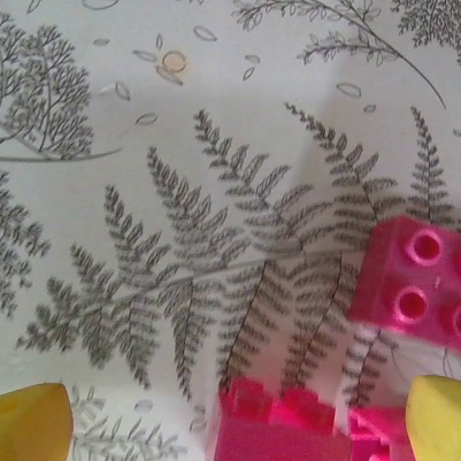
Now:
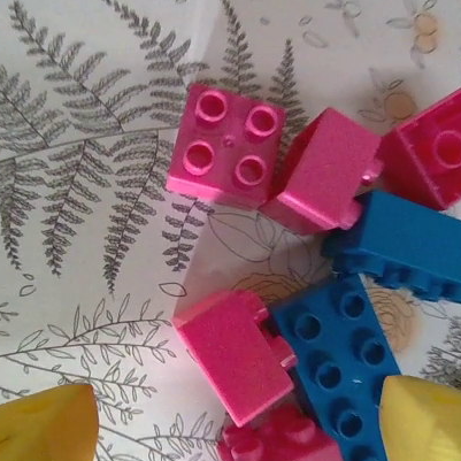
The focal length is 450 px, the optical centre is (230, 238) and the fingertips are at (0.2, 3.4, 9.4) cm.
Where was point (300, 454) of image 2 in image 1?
out of view
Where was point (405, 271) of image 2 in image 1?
out of view
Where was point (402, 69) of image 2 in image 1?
out of view
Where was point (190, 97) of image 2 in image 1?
[392, 229]
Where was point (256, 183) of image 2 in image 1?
out of view
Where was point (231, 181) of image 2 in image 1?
[443, 331]
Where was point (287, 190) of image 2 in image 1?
out of view
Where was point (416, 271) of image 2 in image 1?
out of view
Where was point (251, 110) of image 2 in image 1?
out of view
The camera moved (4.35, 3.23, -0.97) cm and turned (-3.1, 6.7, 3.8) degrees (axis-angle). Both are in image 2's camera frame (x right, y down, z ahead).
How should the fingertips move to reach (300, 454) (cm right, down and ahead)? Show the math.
In image 1: out of view, so can't triangulate
Depth by eye ~ 12.3 cm
Right of the camera = (x - centre x) * depth / focal length = (300 - 230) * 12.3 / 450 = 1.9 cm
Down from the camera = (y - centre y) * depth / focal length = (454 - 238) * 12.3 / 450 = 5.9 cm
Offset = (right, down, depth) - fingertips = (1.9, 5.9, 12.3) - (0.2, 3.4, 9.4) = (1.7, 2.5, 2.9) cm
Would the fingertips close on that exact spot? no
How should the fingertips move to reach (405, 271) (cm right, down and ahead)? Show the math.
In image 1: out of view, so can't triangulate
Depth by eye ~ 13.9 cm
Right of the camera = (x - centre x) * depth / focal length = (405 - 230) * 13.9 / 450 = 5.4 cm
Down from the camera = (y - centre y) * depth / focal length = (271 - 238) * 13.9 / 450 = 1.0 cm
Offset = (right, down, depth) - fingertips = (5.4, 1.0, 13.9) - (0.2, 3.4, 9.4) = (5.2, -2.4, 4.5) cm
Would the fingertips close on that exact spot? no
